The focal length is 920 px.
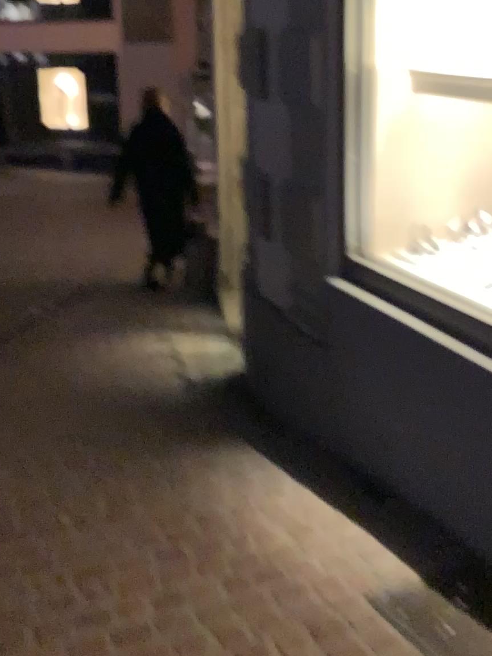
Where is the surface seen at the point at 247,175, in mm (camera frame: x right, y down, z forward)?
(5, -598, 3556)

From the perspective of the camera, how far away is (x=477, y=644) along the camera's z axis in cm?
209

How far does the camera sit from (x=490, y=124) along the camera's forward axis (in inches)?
127

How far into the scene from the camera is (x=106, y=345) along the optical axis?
472 centimetres

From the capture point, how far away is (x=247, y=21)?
10.6ft

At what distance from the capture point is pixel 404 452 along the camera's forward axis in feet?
9.04

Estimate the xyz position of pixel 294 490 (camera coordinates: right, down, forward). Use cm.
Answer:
(15, 51, 294)

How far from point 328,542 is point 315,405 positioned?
74 centimetres

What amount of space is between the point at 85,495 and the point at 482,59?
196 centimetres

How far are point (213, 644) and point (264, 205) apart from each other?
1784 mm

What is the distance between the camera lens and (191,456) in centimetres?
325

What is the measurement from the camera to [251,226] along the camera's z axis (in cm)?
359

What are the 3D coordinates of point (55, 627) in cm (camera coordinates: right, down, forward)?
(-46, 72, 228)

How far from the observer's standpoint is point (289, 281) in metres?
3.37

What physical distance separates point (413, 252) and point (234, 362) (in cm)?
153

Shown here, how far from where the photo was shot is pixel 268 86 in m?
3.22
